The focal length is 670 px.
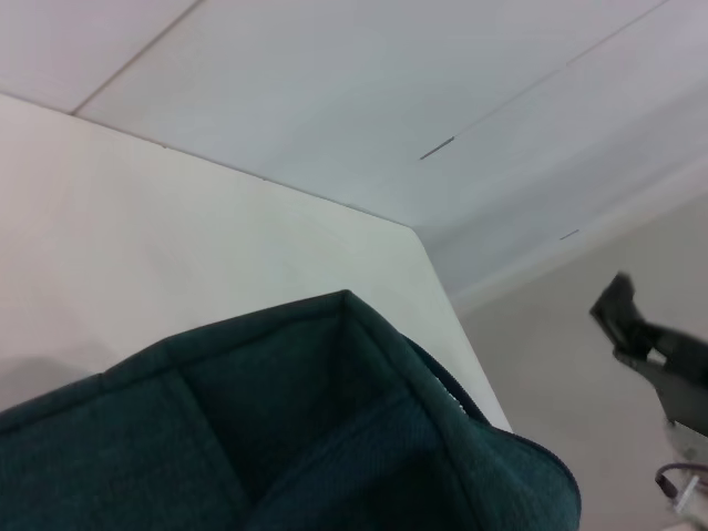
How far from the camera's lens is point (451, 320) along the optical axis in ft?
2.982

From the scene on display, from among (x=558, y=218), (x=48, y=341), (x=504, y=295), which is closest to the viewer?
(x=48, y=341)

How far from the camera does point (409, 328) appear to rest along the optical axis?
2.512 ft

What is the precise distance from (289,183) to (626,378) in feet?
3.496

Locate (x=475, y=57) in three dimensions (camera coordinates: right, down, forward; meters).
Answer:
(0.102, -0.174, 0.569)

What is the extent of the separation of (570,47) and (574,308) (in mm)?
971

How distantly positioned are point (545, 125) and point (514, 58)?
0.193m

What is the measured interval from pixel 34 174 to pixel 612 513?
1.427 m

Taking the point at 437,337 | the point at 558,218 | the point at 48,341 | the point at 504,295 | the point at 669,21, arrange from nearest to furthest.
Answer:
the point at 48,341 < the point at 669,21 < the point at 437,337 < the point at 558,218 < the point at 504,295

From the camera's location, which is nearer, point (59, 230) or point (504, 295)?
point (59, 230)

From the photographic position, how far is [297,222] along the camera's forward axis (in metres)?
0.657

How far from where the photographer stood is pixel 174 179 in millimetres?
512

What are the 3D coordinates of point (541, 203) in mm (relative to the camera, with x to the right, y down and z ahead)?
(289, -96, 1052)

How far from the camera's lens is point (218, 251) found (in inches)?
20.25

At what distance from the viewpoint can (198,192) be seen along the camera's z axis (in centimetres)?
53.2

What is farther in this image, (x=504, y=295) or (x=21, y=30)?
(x=504, y=295)

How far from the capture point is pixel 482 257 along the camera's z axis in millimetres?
1231

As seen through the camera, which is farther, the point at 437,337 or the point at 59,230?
the point at 437,337

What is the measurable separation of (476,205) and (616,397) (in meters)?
0.742

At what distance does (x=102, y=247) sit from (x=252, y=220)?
18.8 centimetres

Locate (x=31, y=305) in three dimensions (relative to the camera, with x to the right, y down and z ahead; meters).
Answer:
(-0.163, 0.020, 0.343)

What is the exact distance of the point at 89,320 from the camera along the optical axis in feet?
1.215

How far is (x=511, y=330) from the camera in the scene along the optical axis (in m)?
1.558
